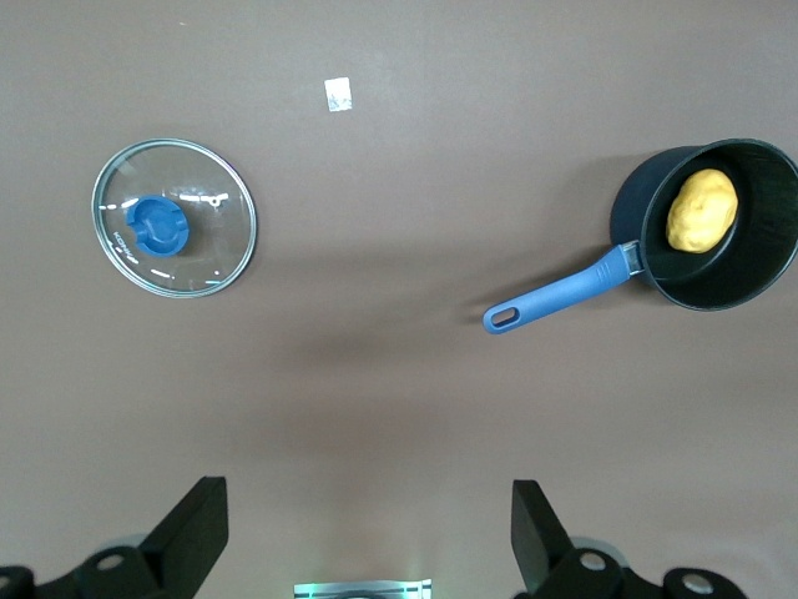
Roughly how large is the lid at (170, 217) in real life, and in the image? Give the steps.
Actual size ≈ 16.9 cm
Opposite edges: (94, 217), (254, 217)
Size in the image = 254 − 94 = 160 px
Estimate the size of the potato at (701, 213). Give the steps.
Actual size ≈ 8.6 cm
Opposite edges: (684, 249), (722, 172)
Size in the image = √((722 − 684)² + (249 − 172)²) = 86 px
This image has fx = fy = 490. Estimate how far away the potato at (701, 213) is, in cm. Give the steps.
Depth = focal length × actual size / size in the image = 490 × 8.6 / 86 = 49.0 cm
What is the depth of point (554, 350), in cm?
59.2
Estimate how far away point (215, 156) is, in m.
0.500
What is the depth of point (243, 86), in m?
0.486
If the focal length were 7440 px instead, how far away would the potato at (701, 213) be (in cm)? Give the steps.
Depth = focal length × actual size / size in the image = 7440 × 8.6 / 86 = 744.0 cm
